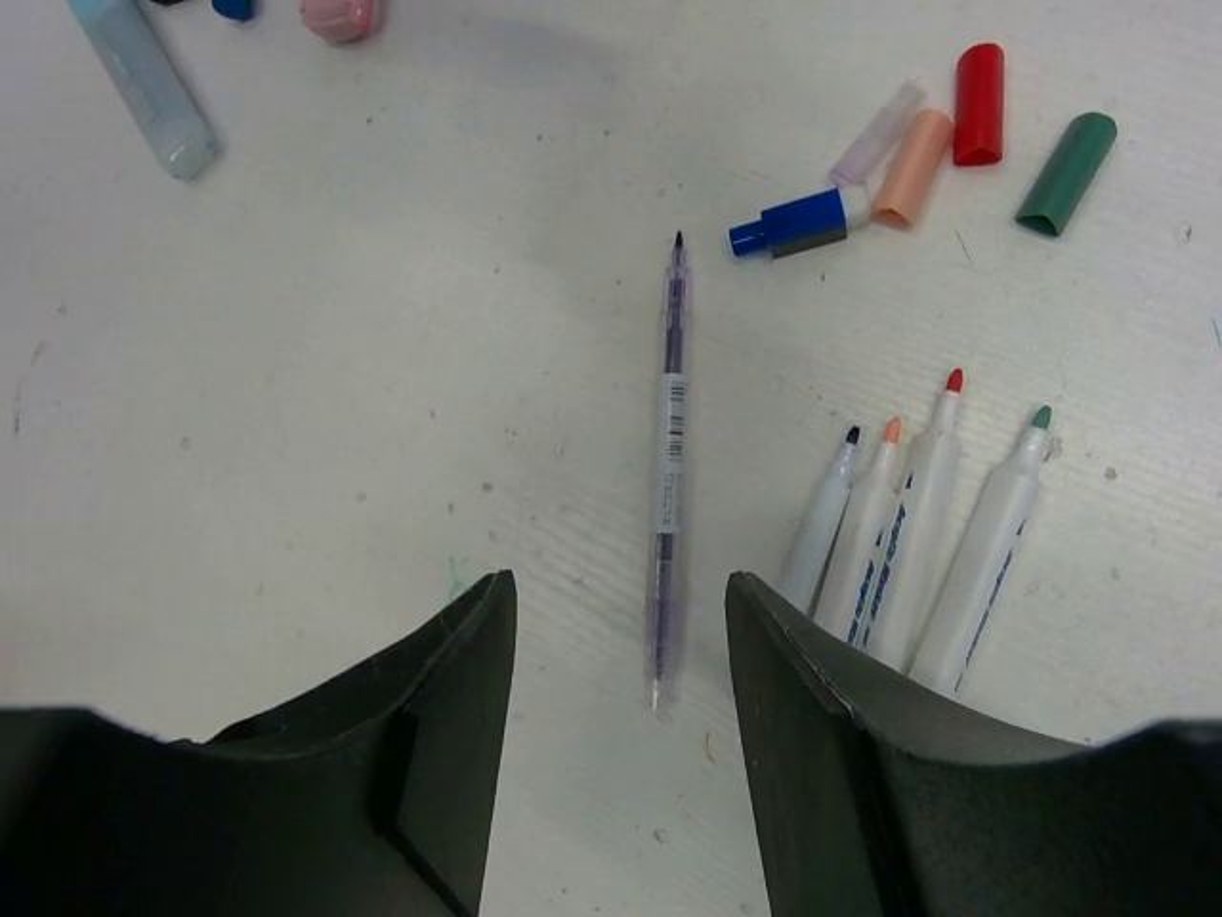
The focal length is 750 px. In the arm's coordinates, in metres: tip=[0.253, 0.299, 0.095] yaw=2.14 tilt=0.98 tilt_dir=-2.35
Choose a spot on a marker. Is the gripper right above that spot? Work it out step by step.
Marker: at (999, 520)
Spot straight below the gripper: (710, 546)
Error right in the picture ≈ 0.080 m
Error up in the picture ≈ 0.008 m
Picture right, in the arm's axes = (cos(yaw), sin(yaw)) = (cos(2.14), sin(2.14)) = (-0.539, 0.842)
Picture up, in the arm's axes = (-sin(yaw), cos(yaw)) = (-0.842, -0.539)
Move = error right × picture right + error up × picture up = 0.080 × (-0.539, 0.842) + 0.008 × (-0.842, -0.539) = (-0.050, 0.063) m
Target = tip + move = (0.253, 0.299) + (-0.050, 0.063) = (0.203, 0.362) m
Length of the move = √((-0.050)² + 0.063²) = 0.080 m
Lined up (within 0.02 m)? 0.080 ≥ 0.02, so no
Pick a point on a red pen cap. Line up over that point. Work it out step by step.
Red pen cap: at (982, 65)
Spot straight below the gripper: (710, 546)
Error right in the picture ≈ 0.079 m
Error up in the picture ≈ 0.133 m
Picture right, in the arm's axes = (cos(yaw), sin(yaw)) = (cos(2.14), sin(2.14)) = (-0.539, 0.842)
Picture up, in the arm's axes = (-sin(yaw), cos(yaw)) = (-0.842, -0.539)
Move = error right × picture right + error up × picture up = 0.079 × (-0.539, 0.842) + 0.133 × (-0.842, -0.539) = (-0.155, -0.005) m
Target = tip + move = (0.253, 0.299) + (-0.155, -0.005) = (0.098, 0.294) m
Length of the move = √((-0.155)² + (-0.005)²) = 0.155 m
Already lined up (within 0.02 m)? 0.155 ≥ 0.02, so no
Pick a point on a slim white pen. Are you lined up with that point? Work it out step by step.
Slim white pen: at (816, 533)
Spot straight below the gripper: (710, 546)
Error right in the picture ≈ 0.032 m
Error up in the picture ≈ 0.005 m
Picture right, in the arm's axes = (cos(yaw), sin(yaw)) = (cos(2.14), sin(2.14)) = (-0.539, 0.842)
Picture up, in the arm's axes = (-sin(yaw), cos(yaw)) = (-0.842, -0.539)
Move = error right × picture right + error up × picture up = 0.032 × (-0.539, 0.842) + 0.005 × (-0.842, -0.539) = (-0.021, 0.024) m
Target = tip + move = (0.253, 0.299) + (-0.021, 0.024) = (0.232, 0.323) m
Length of the move = √((-0.021)² + 0.024²) = 0.032 m
Lined up (within 0.02 m)? 0.032 ≥ 0.02, so no
